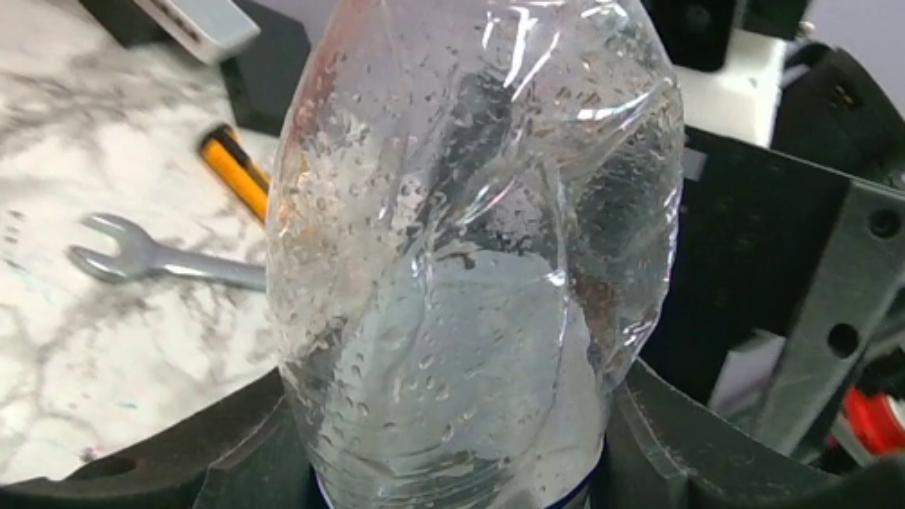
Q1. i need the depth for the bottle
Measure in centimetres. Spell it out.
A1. seven centimetres

